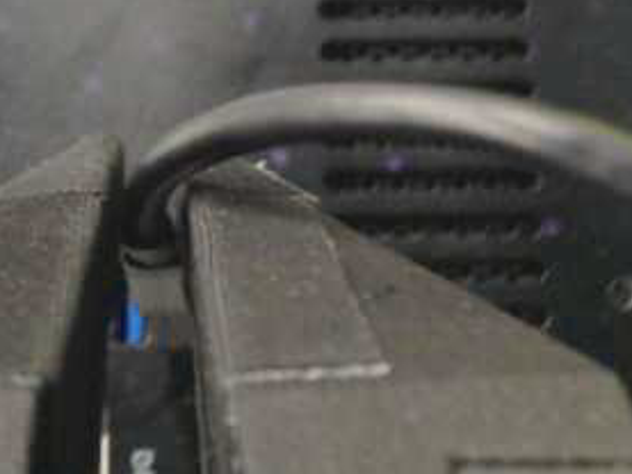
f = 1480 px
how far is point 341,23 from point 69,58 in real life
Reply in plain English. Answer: The 3D distance between point 69,58 and point 341,23 comes to 3.5 centimetres.
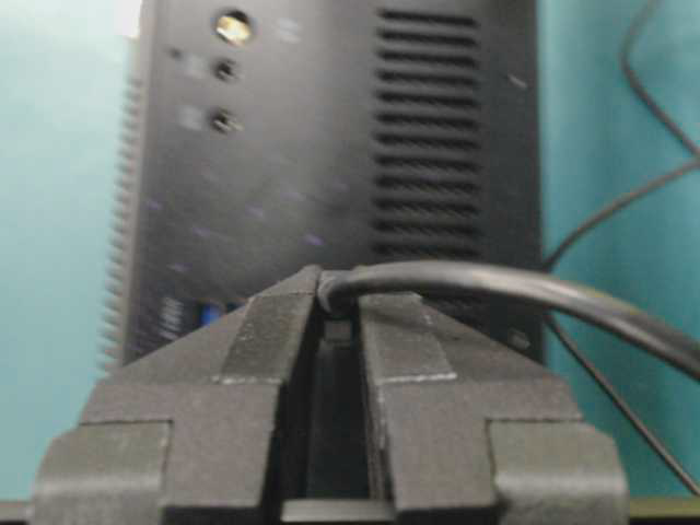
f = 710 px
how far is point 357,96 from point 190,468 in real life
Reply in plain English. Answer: The 3D distance between point 190,468 and point 357,96 comes to 13.2 centimetres.
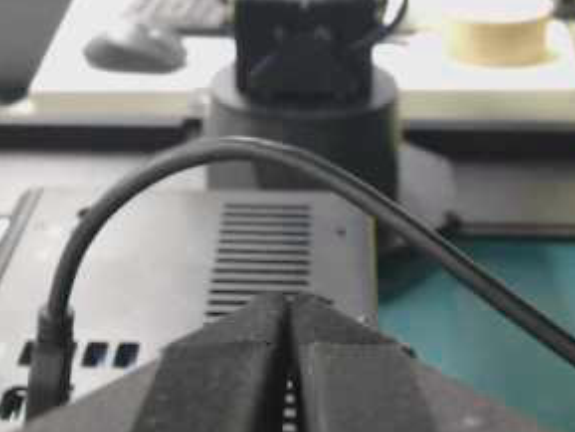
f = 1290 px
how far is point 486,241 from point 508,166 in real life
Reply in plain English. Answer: The 3D distance between point 508,166 and point 486,241 comes to 11.8 centimetres.
